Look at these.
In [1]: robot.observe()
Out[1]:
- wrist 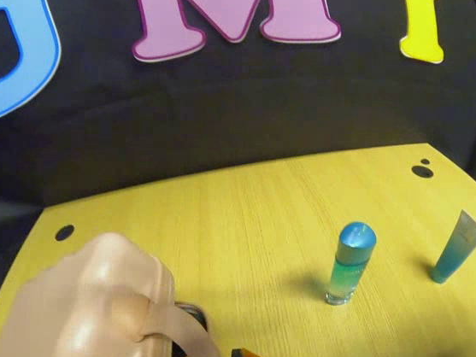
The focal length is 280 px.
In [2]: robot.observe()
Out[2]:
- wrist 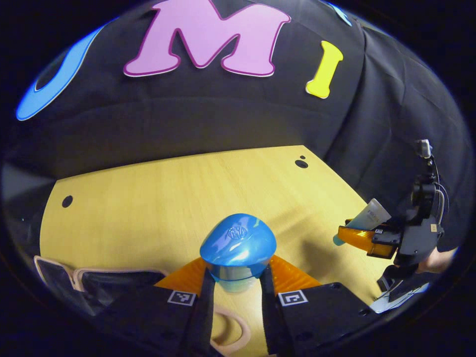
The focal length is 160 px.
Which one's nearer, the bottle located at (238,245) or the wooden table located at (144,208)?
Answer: The bottle
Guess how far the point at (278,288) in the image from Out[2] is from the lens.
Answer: Approx. 7.5 cm
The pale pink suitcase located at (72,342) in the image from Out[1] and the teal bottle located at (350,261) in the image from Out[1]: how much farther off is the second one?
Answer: Approx. 15.9 cm
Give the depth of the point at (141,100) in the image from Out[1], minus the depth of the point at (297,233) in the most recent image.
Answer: 9.4 cm
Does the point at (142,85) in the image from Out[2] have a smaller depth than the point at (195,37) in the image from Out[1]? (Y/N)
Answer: Y
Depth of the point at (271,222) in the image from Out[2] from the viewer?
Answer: Approx. 40.1 cm
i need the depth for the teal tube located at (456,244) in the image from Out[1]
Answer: Approx. 25.9 cm
